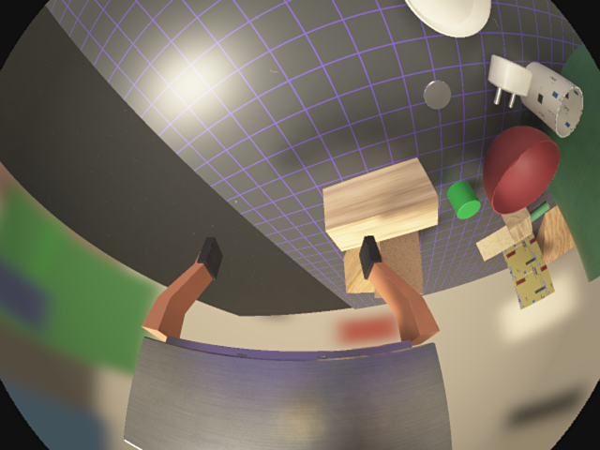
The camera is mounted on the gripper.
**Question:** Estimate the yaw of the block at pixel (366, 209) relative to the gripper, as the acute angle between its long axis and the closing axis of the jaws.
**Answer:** 28 deg

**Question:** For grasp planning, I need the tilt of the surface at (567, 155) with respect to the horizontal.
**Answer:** 86 deg

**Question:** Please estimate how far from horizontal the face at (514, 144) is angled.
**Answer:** 83 deg

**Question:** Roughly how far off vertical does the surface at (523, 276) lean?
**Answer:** 0 deg

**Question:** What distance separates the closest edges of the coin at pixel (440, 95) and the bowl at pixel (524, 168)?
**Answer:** 5.7 cm

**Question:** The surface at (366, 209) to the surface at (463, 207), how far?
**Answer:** 11.2 cm

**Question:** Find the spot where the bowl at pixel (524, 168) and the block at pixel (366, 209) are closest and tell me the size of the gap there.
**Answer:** 5.7 cm

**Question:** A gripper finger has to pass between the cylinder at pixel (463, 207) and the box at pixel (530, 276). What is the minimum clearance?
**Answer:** 28.3 cm

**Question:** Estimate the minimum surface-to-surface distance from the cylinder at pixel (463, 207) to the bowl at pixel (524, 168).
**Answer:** 1.2 cm

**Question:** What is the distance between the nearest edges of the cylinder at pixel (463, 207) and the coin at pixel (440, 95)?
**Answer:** 9.4 cm

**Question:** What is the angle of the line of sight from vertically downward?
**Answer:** 54 deg

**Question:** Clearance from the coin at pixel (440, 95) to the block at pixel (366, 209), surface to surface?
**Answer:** 4.9 cm

